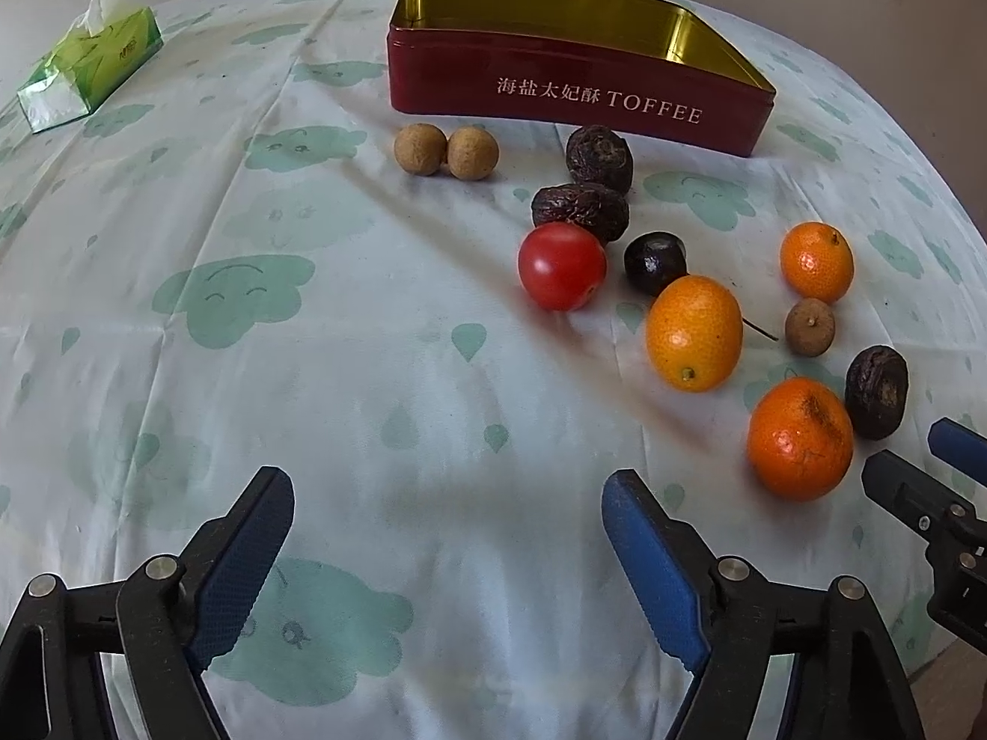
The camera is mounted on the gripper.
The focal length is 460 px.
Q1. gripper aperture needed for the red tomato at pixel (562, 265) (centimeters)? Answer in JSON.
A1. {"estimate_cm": 3.1}

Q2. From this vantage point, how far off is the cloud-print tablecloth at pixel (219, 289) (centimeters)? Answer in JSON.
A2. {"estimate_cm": 16.7}

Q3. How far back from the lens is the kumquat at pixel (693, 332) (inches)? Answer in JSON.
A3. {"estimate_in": 5.1}

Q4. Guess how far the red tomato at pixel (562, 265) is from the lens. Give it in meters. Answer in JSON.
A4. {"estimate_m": 0.147}

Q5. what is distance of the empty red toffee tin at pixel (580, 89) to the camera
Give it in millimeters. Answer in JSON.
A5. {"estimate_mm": 213}

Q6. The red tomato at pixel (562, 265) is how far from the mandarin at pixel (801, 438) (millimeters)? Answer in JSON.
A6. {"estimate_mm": 98}

